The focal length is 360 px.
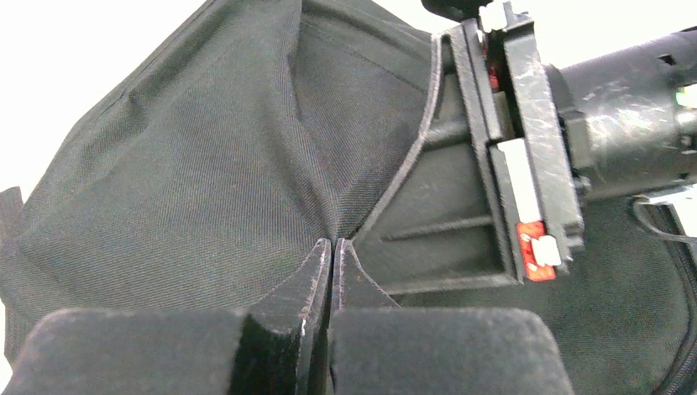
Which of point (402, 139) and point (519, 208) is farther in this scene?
point (402, 139)

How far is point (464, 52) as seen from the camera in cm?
13.8

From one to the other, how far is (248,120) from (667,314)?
0.29m

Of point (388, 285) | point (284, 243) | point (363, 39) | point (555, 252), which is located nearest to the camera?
point (555, 252)

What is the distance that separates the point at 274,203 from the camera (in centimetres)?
22.3

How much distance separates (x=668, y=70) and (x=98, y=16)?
397 millimetres

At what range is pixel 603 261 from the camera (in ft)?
0.76

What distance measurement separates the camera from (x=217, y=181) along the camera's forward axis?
229mm

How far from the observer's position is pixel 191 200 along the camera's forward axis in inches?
8.85

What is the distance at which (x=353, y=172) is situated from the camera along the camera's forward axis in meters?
0.22

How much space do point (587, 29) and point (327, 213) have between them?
1.129ft

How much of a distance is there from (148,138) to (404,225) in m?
0.18

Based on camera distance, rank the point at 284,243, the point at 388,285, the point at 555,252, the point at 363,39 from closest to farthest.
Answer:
the point at 555,252 → the point at 388,285 → the point at 284,243 → the point at 363,39

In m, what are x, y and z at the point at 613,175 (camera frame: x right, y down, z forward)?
(0.094, -0.008, 0.126)

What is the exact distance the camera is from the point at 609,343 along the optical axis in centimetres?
21.4

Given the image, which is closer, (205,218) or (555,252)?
(555,252)

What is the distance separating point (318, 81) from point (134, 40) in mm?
217

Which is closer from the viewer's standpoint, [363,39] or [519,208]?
[519,208]

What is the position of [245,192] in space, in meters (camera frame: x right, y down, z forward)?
(-0.064, -0.003, 0.226)

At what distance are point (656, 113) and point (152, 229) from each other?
24.6 centimetres

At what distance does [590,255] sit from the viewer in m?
0.23

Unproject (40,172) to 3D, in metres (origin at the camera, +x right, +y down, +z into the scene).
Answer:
(-0.270, -0.022, 0.318)

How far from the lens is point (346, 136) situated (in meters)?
0.23
